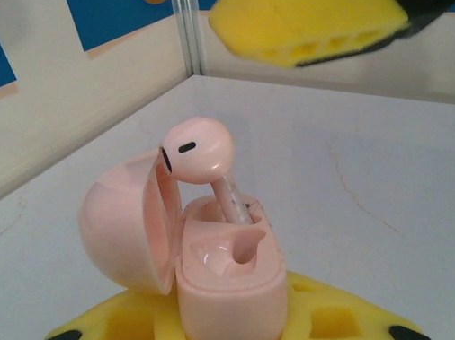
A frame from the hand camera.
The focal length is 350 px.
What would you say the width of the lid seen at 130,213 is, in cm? 2.0 centimeters wide.
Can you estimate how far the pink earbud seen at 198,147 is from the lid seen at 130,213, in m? Best guess: 0.020 meters.
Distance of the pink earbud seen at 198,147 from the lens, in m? I'd say 0.075 meters.
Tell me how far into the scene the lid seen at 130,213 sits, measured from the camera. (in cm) It's roughly 6.4 centimeters from the lens.
